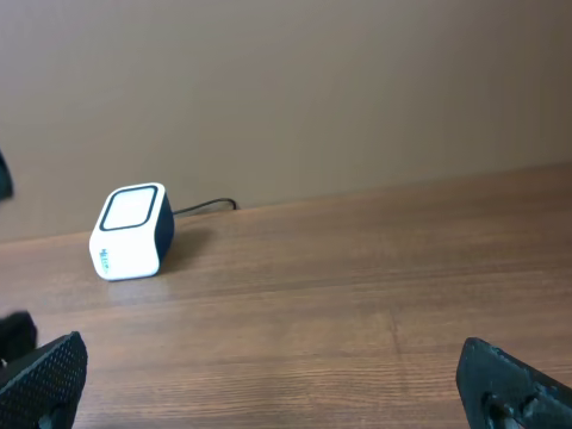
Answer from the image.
From the lens, the spot at pixel (x=396, y=383) is about 299 mm away.
From the lens, the spot at pixel (x=303, y=55) is about 542 mm away.
From the lens, the spot at pixel (x=429, y=38) is about 530 mm away.
From the lens, the spot at pixel (x=314, y=140) is about 597 mm away.
From the lens, the spot at pixel (x=290, y=128) is about 589 mm away.
From the lens, the spot at pixel (x=131, y=404) is about 318 mm away.
The camera sees the spot at pixel (x=73, y=395) at a depth of 88 mm.
